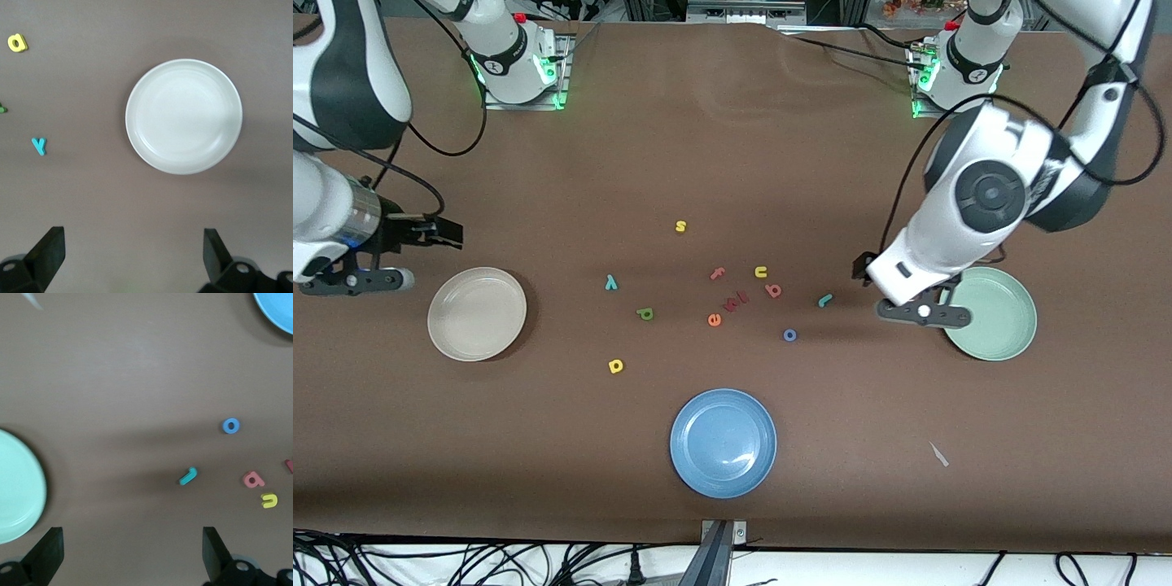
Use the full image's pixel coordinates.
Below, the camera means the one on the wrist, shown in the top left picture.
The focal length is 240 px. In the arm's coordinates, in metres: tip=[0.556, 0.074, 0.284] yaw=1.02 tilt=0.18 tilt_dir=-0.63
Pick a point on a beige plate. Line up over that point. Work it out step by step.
Beige plate: at (183, 116)
Where the gripper would land: (146, 136)
Offset right in the image: about 0.067 m
Offset up in the image: about 0.035 m
Image right, in the arm's axes = (cos(yaw), sin(yaw)) = (cos(1.02), sin(1.02)) = (0.523, 0.852)
Image up, in the arm's axes = (-sin(yaw), cos(yaw)) = (-0.852, 0.523)
Move = offset right * image right + offset up * image up = 0.067 * (0.523, 0.852) + 0.035 * (-0.852, 0.523) = (0.005, 0.075) m
Target = tip + move = (0.556, 0.074) + (0.005, 0.075) = (0.561, 0.149) m
Length of the move = sqrt(0.005^2 + 0.075^2) = 0.075 m
Already lined up (within 0.02 m)? 0.075 >= 0.02, so no
